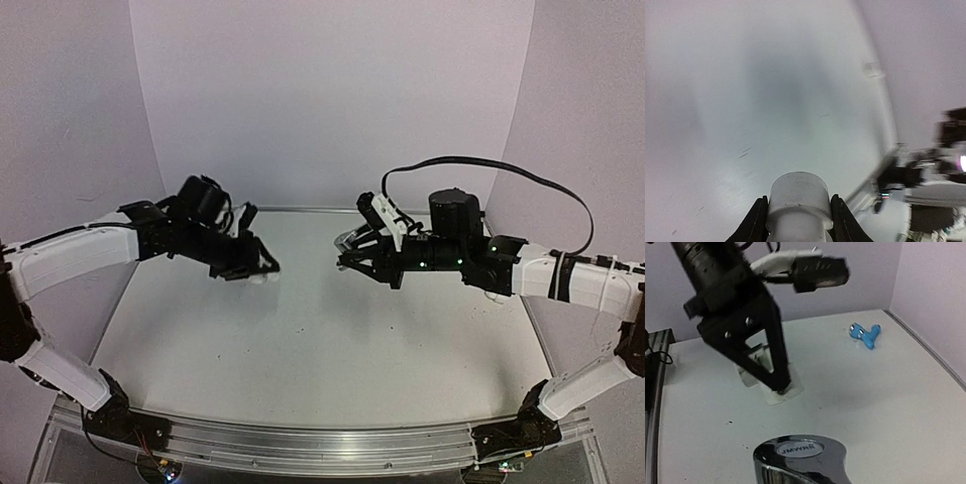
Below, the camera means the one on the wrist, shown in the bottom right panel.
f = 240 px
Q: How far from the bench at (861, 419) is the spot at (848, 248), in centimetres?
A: 49.3 centimetres
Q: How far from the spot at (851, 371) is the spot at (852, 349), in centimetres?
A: 8.9 centimetres
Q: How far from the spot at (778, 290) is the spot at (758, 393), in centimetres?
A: 32.5 centimetres
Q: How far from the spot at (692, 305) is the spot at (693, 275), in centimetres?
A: 3.9 centimetres
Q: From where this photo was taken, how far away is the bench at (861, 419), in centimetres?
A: 45.4 centimetres
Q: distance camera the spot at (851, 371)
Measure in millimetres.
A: 559 millimetres
